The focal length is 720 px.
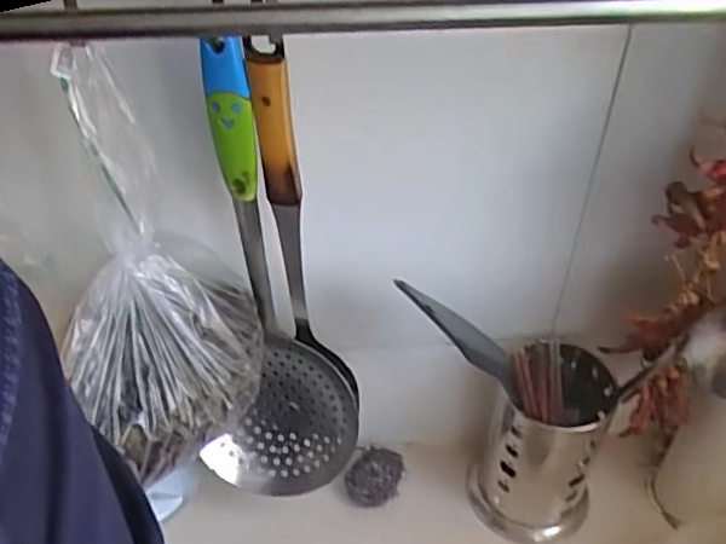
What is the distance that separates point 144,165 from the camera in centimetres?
42.6

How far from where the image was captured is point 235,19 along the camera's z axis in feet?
1.108

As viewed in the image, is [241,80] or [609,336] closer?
[241,80]

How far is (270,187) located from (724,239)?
31.1 centimetres

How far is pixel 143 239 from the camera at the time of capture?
1.481 feet

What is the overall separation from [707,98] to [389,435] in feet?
1.448

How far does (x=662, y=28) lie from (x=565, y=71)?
5.4cm

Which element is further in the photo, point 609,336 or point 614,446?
point 614,446

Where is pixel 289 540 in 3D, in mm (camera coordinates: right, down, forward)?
(-68, 249, 666)

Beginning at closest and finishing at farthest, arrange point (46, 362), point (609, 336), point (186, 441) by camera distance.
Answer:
point (46, 362) < point (186, 441) < point (609, 336)

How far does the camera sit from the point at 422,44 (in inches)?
13.51

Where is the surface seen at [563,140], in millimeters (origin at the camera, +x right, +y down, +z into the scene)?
(140, -92, 502)

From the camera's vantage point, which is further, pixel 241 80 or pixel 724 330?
pixel 724 330

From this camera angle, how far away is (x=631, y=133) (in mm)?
510

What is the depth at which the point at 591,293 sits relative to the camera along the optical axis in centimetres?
63.4

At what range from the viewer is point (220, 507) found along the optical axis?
0.679 metres

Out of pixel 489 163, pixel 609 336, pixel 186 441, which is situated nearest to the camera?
pixel 186 441

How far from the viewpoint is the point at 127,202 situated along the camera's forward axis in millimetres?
434

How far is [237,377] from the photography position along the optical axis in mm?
495

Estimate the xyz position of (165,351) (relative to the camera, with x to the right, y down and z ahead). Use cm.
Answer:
(-12.8, 5.1, 46.4)

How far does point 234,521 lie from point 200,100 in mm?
416

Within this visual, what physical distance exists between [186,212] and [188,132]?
0.209ft

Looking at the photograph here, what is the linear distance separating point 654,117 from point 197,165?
1.015 feet
